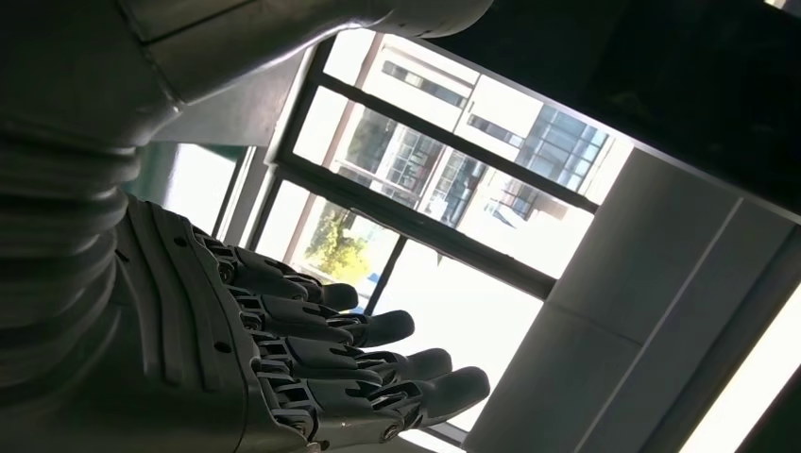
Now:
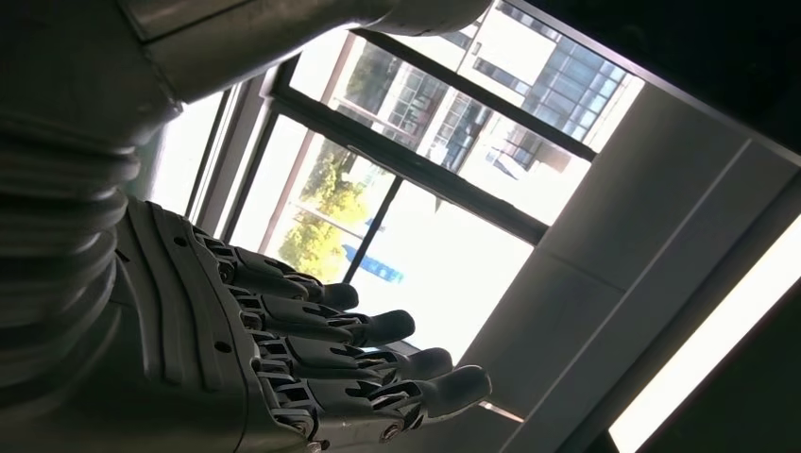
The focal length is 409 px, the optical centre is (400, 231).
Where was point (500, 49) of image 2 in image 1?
[492, 107]
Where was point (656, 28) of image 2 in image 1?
[668, 112]
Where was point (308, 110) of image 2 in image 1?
[310, 175]
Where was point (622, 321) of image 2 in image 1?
[639, 372]
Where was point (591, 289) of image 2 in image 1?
[604, 339]
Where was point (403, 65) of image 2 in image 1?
[400, 125]
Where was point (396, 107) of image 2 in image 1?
[394, 163]
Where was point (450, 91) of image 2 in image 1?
[445, 147]
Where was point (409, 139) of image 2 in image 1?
[408, 195]
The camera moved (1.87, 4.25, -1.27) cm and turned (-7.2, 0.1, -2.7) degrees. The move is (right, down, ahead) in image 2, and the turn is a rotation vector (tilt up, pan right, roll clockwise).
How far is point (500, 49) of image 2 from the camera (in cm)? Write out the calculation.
In image 1: (492, 107)
Lens distortion: small
Corrected for the turn = (492, 107) rotated by (7.2, -0.1, 2.7) degrees = (503, 53)
Disparity in y = 53 - 49 = 4 px, too small to triangulate
Depth ≈ 276.5 cm
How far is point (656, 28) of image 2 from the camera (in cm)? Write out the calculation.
In image 1: (668, 112)
Lens distortion: small
Corrected for the turn = (668, 112) rotated by (7.2, -0.1, 2.7) degrees = (686, 68)
Disparity in y = 68 - 28 = 40 px
Pixels from centre = 68 - 231 = -163 px
Depth = (focal length × move down - pixels from centre × move ahead) / disparity = (409 × 4.25 - (-163) × (-1.27)) / 40 = (1738.25 - 207.01) / 40 = 1531.24 / 40 = 38.3 cm
